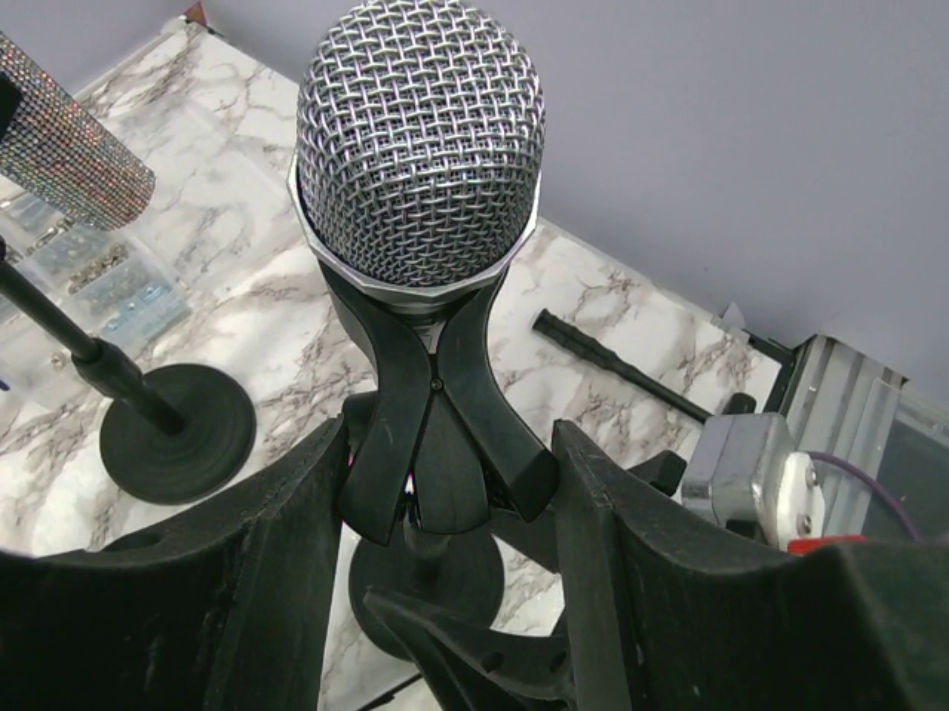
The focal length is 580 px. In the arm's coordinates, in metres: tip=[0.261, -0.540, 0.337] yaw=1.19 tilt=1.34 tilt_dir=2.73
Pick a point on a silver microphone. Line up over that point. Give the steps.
Silver microphone: pixel (417, 145)
Spot straight below the gripper: (453, 435)
Gap right in the image: about -0.014 m
Gap up in the image: about 0.025 m
Image right, in the arm's axes = (cos(yaw), sin(yaw)) = (cos(1.19), sin(1.19)) = (0.372, 0.928)
Image up, in the arm's axes = (-sin(yaw), cos(yaw)) = (-0.928, 0.372)
Move = gap right * image right + gap up * image up = -0.014 * (0.372, 0.928) + 0.025 * (-0.928, 0.372) = (-0.028, -0.004) m
New position = tip + move = (0.261, -0.540) + (-0.028, -0.004) = (0.233, -0.544) m
Length of the move = sqrt((-0.028)^2 + (-0.004)^2) = 0.028 m
Lined up before the move (within 0.02 m)? 0.028 >= 0.02, so no
